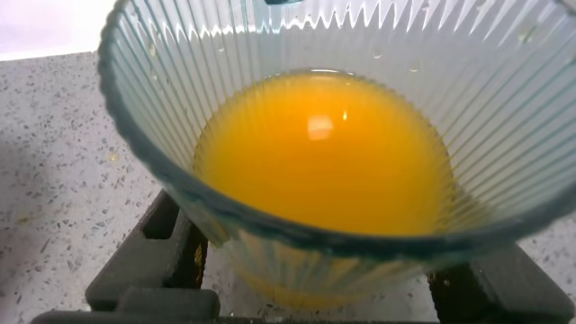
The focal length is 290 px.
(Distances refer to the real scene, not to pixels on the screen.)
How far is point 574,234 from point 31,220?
29.6 centimetres

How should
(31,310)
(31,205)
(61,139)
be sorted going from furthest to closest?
(61,139) → (31,205) → (31,310)

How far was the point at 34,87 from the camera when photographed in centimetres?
21.1

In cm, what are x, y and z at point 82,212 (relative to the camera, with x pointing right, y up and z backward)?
(-11.1, -2.6, -15.8)

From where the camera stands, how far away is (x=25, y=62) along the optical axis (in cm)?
22.7

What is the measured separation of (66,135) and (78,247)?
0.082 meters

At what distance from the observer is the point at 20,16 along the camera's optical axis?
0.698 feet

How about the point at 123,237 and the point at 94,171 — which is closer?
the point at 123,237

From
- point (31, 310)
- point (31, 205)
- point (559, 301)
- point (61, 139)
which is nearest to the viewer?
point (559, 301)

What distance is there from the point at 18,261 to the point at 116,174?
0.198 feet

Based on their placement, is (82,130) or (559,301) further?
(82,130)

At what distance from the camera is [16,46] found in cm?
22.6

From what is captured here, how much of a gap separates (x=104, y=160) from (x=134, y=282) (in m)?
0.139

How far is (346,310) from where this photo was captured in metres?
0.135

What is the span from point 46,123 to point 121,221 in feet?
0.324

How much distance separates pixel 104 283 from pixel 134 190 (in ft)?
0.370

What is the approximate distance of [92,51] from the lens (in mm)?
236

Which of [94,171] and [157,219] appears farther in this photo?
[94,171]

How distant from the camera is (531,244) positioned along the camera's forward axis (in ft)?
0.513

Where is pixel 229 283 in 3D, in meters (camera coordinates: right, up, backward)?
(-0.027, -0.057, -0.140)

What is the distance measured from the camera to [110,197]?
0.536 feet

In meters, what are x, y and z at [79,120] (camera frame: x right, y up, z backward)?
(-0.139, 0.030, -0.195)

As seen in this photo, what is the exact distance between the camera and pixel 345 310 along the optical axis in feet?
0.442
